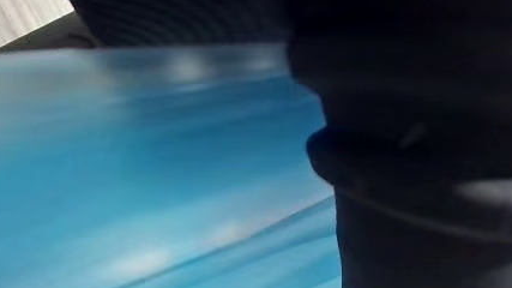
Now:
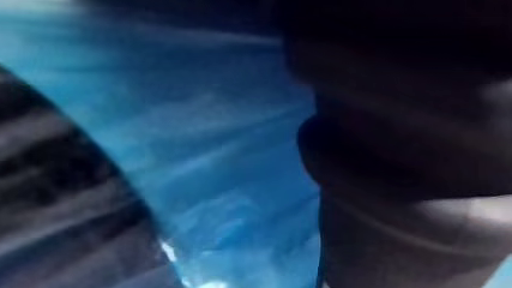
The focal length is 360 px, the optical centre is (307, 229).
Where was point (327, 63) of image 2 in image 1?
on the gripper
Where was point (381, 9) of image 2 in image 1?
on the gripper
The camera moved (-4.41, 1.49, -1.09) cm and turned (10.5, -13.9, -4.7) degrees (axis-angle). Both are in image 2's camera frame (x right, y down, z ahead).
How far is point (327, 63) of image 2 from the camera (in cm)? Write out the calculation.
In image 1: it moves with the camera, so can't triangulate
Estimated depth ≈ 6.9 cm
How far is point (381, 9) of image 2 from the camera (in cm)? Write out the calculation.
In image 1: it moves with the camera, so can't triangulate
Estimated depth ≈ 6.0 cm
